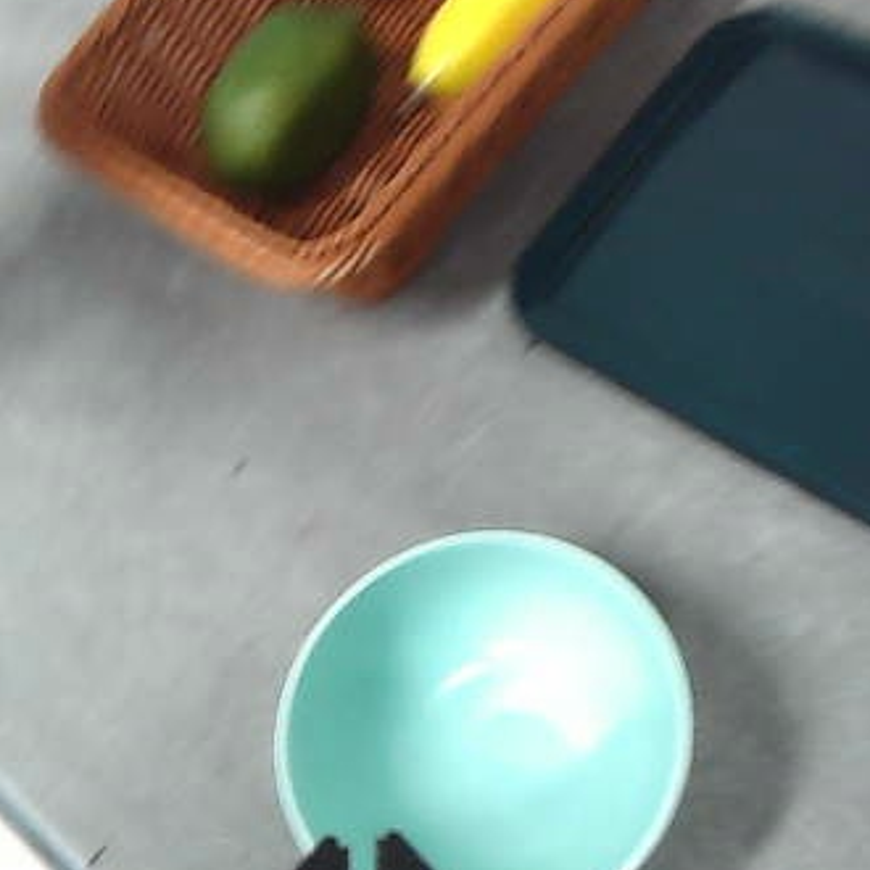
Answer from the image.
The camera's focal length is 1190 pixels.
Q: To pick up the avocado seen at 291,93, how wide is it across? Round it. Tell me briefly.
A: The estimated width of the avocado seen at 291,93 is 2in.
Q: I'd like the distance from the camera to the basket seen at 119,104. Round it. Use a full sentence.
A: The basket seen at 119,104 has a depth from the camera of 20in.
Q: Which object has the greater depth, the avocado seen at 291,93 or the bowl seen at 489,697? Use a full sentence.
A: Of the two, the avocado seen at 291,93 and the bowl seen at 489,697, the farther is the avocado.
